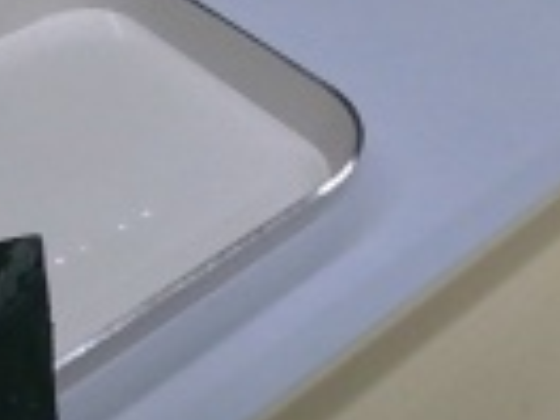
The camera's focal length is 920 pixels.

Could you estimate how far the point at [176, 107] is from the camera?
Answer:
0.311 m
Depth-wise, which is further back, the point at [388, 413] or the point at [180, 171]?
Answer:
The point at [180, 171]
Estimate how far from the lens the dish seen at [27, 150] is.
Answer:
0.299 m
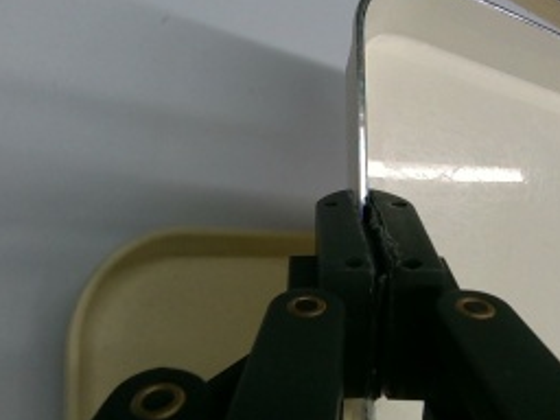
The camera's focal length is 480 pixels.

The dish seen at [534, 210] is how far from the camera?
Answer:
0.153 m
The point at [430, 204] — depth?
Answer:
0.133 m
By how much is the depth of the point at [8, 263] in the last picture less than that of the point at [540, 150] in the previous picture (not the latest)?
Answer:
0.143 m
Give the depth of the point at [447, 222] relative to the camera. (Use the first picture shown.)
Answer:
0.271 m
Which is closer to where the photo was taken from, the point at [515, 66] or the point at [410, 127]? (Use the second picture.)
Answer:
The point at [410, 127]
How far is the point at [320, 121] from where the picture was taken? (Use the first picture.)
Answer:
0.292 m
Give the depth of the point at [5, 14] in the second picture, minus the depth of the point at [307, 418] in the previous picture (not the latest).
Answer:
-0.040 m
